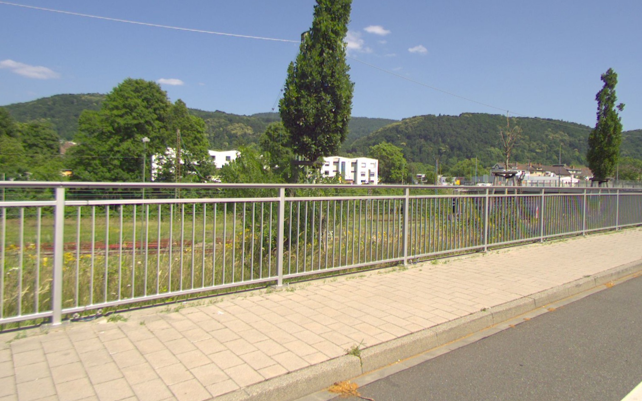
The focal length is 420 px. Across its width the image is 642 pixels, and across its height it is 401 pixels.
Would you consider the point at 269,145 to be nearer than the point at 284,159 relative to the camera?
No

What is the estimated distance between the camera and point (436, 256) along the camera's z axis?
841 cm

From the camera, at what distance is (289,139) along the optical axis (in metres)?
8.13

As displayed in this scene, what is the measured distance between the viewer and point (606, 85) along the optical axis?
16424 millimetres

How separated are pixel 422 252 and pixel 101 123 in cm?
7969

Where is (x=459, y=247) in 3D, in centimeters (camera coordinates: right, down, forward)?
(295, 96, 894)

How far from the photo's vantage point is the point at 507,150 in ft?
40.9

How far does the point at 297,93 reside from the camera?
787cm

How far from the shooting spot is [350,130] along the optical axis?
8282 millimetres

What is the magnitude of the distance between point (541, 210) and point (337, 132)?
5.45 metres

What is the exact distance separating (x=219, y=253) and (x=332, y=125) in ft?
10.0

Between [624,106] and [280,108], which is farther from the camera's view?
[624,106]

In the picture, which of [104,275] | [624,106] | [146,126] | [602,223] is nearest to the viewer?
[602,223]

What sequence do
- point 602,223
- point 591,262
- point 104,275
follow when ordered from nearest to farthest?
point 591,262 → point 602,223 → point 104,275

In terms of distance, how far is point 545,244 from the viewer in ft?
30.8

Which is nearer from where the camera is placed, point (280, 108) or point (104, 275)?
point (280, 108)

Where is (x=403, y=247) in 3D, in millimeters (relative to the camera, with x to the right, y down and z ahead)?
(1601, 869, 8187)

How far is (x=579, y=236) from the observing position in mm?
10861

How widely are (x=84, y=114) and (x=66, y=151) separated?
7116 mm

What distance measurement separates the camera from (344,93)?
25.4 ft

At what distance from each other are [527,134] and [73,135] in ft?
260

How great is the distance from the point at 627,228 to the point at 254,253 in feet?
39.1

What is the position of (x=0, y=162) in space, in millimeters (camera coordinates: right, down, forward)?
(-53571, -6080, 71621)
